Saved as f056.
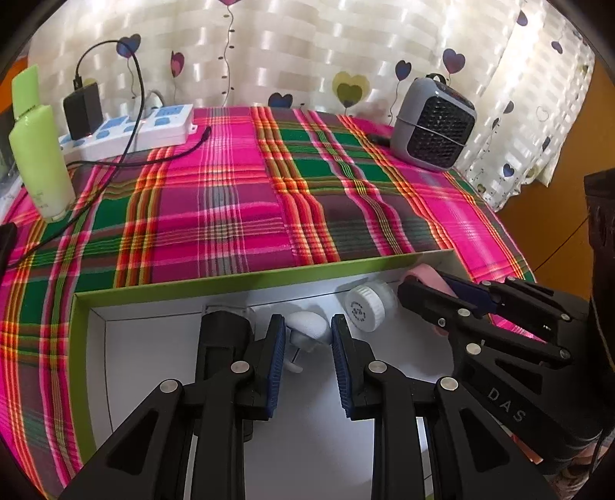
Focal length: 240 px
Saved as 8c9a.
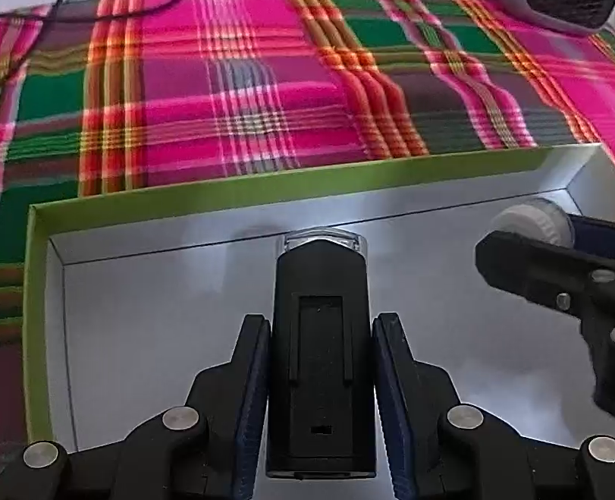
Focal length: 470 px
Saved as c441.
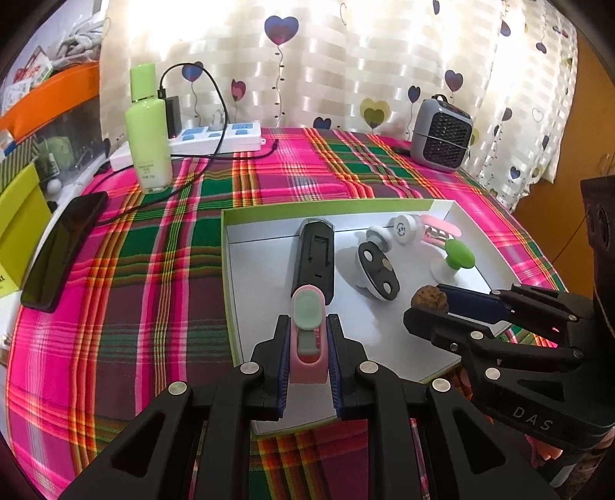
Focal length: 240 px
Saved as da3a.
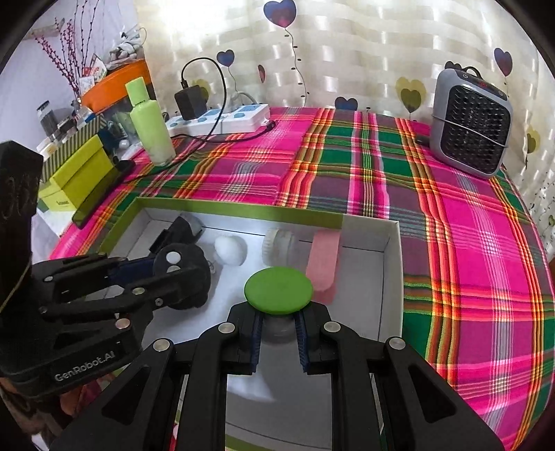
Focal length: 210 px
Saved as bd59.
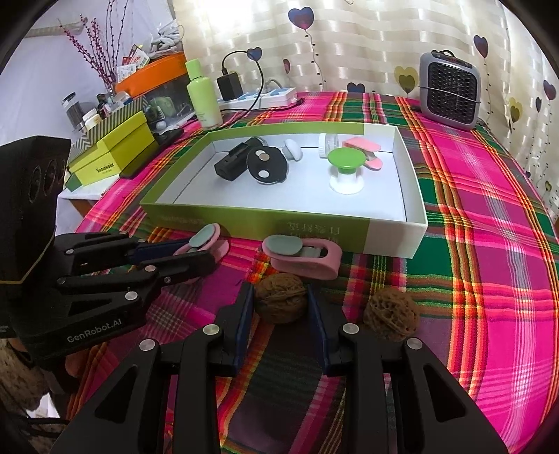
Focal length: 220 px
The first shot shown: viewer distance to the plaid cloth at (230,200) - 17.7 cm.
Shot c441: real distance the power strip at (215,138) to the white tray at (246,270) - 23.4 cm.
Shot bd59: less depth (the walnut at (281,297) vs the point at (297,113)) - The walnut at (281,297).
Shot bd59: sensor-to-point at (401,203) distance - 16.2 cm.
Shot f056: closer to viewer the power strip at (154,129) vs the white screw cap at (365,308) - The white screw cap.
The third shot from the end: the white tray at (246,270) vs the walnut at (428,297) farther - The white tray.
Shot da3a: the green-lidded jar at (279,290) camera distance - 9.9 cm.
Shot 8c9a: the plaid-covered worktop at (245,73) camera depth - 22.4 cm.
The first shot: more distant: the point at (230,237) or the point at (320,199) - The point at (320,199).
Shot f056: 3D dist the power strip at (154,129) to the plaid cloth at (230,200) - 14.0 cm.
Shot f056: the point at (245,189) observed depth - 19.0 cm.
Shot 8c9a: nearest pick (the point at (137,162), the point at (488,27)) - The point at (137,162).
